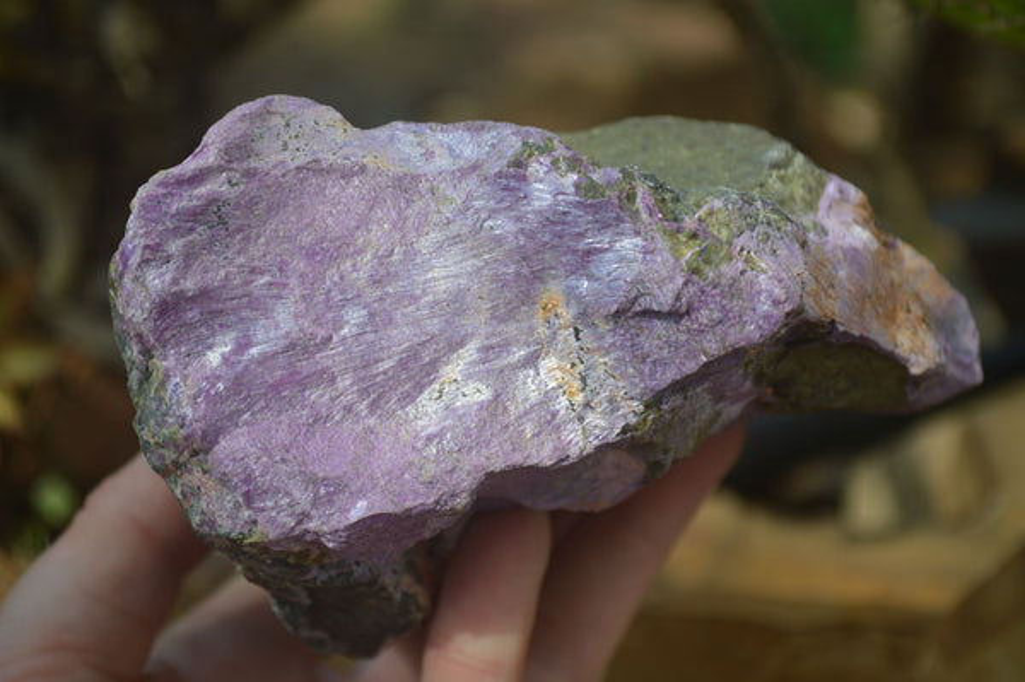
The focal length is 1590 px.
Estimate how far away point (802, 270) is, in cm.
26.1
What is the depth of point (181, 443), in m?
0.25
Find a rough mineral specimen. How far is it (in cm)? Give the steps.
Location: (487, 330)
Edge pixels: (132, 378), (931, 269)
Apparent span = sqrt((931 - 132)**2 + (378 - 269)**2) = 806 px
Physical span ~ 13.0 cm
Depth = focal length * physical span / apparent span = 1590 * 13.0 / 806 = 25.6 cm
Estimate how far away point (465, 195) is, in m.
0.26
